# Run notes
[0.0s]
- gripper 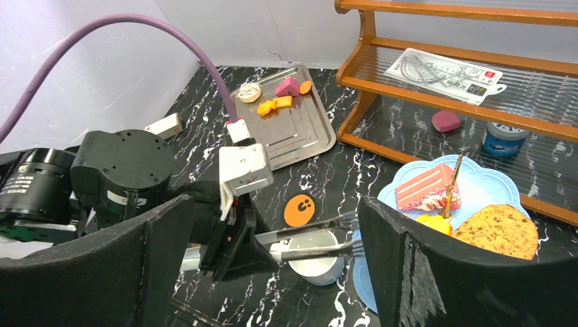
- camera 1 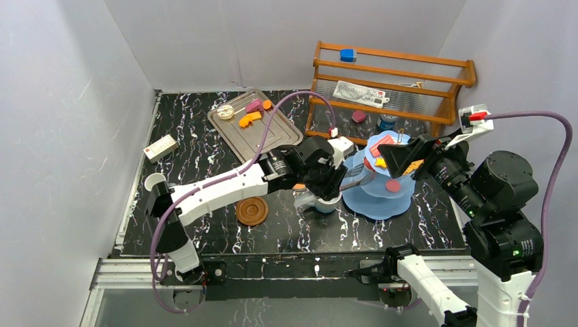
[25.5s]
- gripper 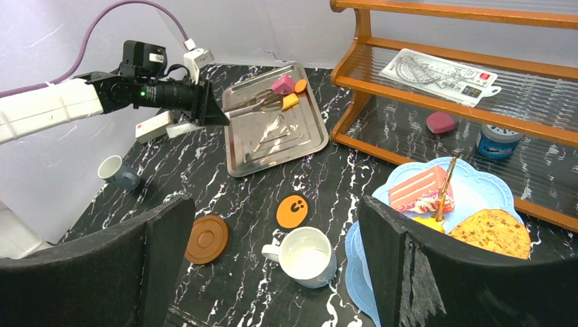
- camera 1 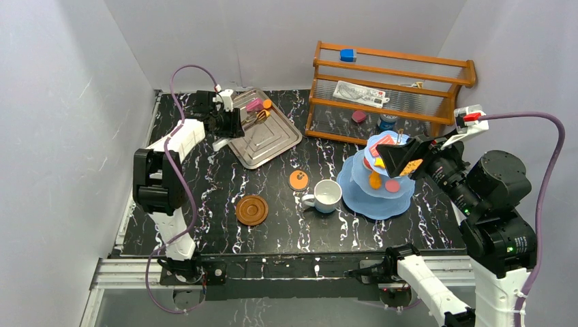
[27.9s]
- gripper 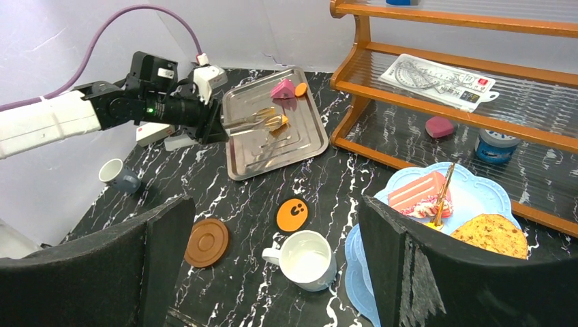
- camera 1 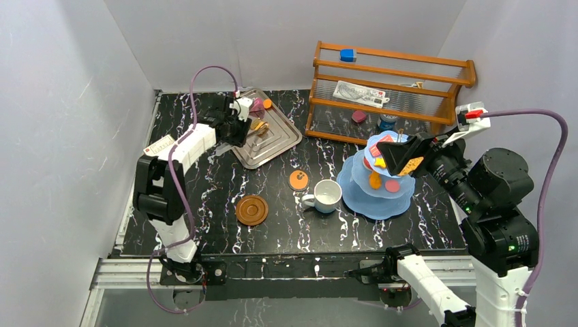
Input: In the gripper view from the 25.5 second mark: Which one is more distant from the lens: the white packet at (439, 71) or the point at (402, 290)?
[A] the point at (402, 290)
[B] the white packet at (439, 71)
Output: [B]
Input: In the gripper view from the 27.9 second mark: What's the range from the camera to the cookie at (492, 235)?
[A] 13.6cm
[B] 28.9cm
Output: [B]
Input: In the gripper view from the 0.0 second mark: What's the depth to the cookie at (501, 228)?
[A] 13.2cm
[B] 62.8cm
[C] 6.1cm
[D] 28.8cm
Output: [D]
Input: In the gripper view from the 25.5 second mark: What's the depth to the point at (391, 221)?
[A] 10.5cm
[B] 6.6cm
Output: [A]
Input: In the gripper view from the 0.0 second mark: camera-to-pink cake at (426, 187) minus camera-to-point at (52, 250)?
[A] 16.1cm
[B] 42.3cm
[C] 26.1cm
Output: [C]
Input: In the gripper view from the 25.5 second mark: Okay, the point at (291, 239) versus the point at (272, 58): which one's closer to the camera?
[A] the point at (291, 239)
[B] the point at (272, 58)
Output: [A]
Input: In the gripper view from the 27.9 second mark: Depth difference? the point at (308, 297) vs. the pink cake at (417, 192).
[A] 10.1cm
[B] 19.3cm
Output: [B]
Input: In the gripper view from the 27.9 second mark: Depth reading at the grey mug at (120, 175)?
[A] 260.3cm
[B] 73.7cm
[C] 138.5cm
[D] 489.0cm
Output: [B]
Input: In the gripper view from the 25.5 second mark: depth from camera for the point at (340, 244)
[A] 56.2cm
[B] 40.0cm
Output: [A]
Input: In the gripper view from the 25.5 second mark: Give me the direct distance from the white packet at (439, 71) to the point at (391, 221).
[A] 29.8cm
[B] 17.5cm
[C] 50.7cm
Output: [C]
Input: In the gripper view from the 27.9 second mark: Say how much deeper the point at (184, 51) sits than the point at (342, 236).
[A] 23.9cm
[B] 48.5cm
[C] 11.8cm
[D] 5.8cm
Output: [B]
